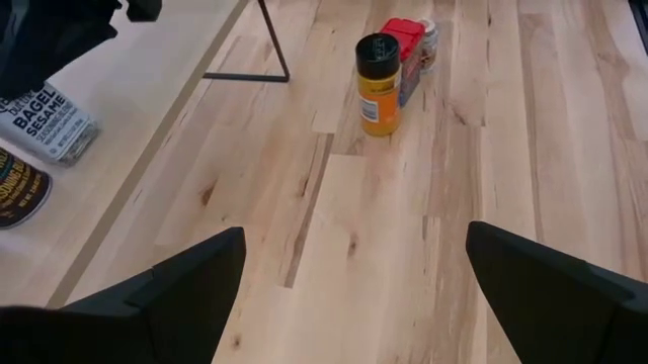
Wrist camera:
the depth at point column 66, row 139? 241 mm
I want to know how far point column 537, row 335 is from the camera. 73 mm
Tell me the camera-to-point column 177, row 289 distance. 66 mm
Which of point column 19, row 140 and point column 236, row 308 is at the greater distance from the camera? point column 236, row 308
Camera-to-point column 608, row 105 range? 377 mm
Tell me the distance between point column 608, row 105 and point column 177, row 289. 487 mm
